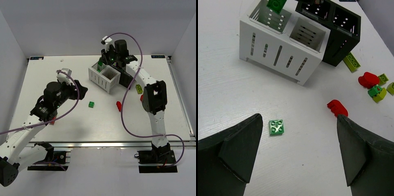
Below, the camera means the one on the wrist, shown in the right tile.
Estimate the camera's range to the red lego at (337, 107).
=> 17.2in
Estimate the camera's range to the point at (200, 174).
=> 2.6in
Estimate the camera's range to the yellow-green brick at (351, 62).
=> 21.3in
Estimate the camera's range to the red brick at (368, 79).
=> 20.3in
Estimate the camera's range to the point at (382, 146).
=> 2.8in
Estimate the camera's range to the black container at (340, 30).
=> 16.3in
